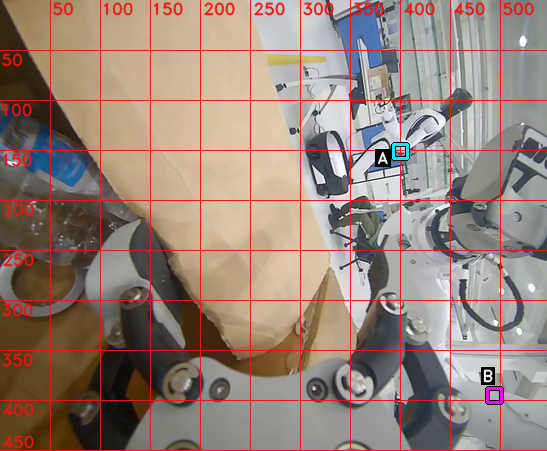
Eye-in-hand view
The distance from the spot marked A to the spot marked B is 2.09 m.
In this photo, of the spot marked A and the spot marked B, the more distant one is the spot marked A.
